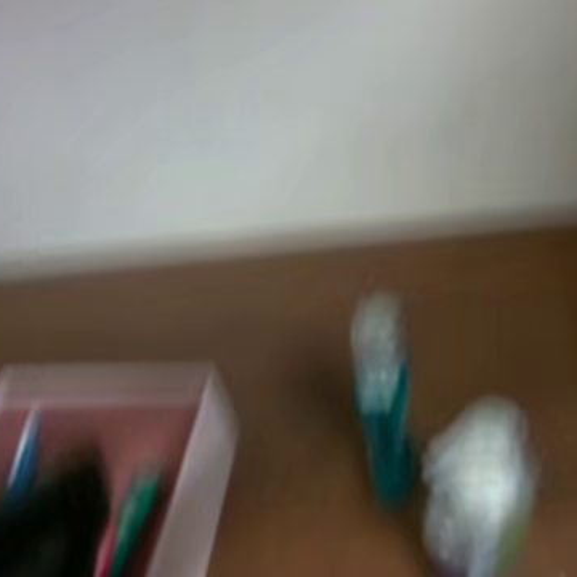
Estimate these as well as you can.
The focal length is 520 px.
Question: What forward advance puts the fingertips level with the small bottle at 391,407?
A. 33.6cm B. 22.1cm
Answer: B. 22.1cm

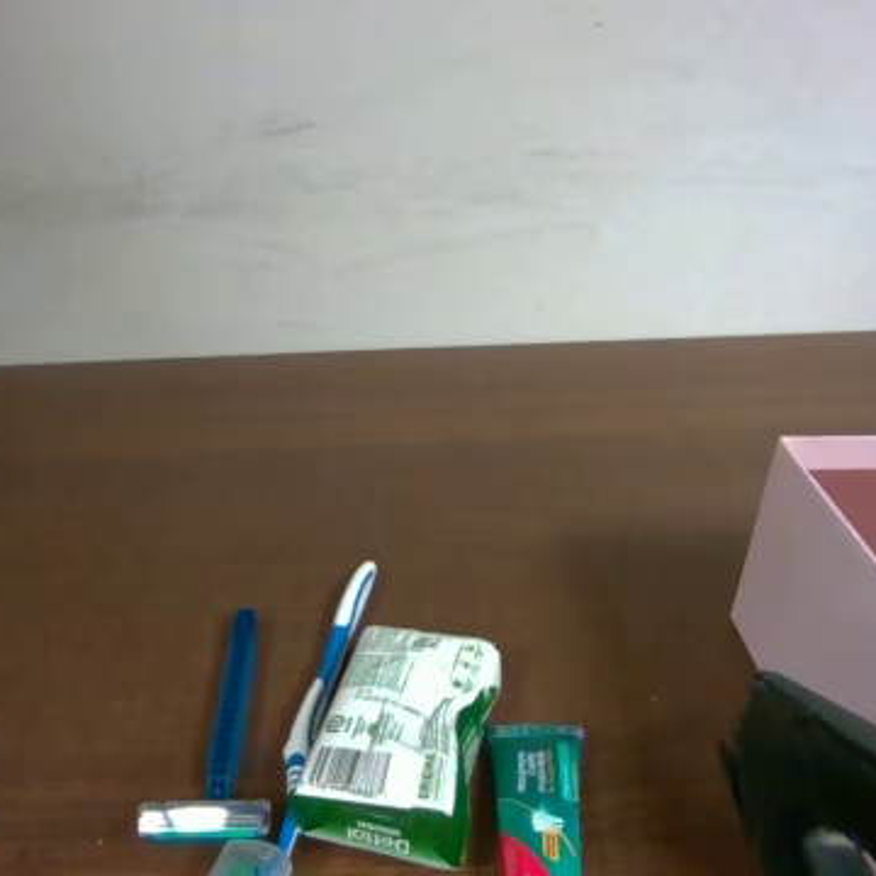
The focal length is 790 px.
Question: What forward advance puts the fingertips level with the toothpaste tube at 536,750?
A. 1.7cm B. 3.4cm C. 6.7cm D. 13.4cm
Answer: D. 13.4cm

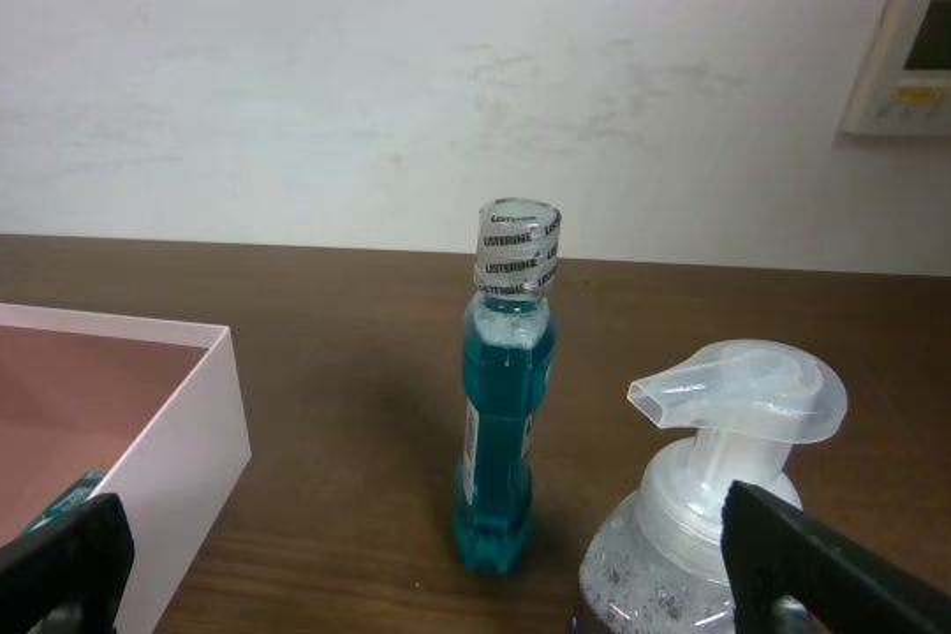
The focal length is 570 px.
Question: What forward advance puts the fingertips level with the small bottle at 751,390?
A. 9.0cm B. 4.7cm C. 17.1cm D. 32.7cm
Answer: B. 4.7cm

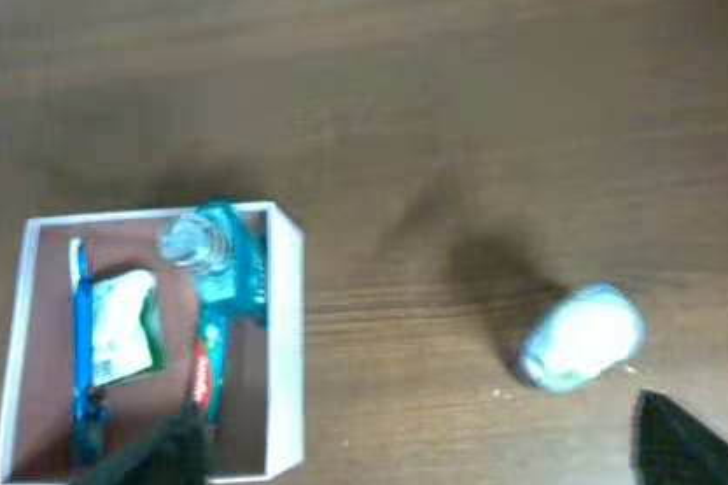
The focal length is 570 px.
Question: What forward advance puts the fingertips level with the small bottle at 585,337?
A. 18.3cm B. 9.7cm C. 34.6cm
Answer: A. 18.3cm

